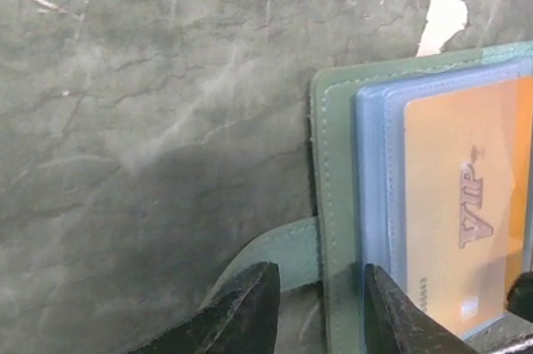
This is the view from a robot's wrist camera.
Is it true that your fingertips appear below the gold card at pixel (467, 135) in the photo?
yes
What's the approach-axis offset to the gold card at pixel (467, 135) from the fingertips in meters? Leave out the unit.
0.038
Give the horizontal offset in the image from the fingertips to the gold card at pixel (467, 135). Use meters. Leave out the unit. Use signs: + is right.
+0.036
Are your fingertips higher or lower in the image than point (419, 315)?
higher
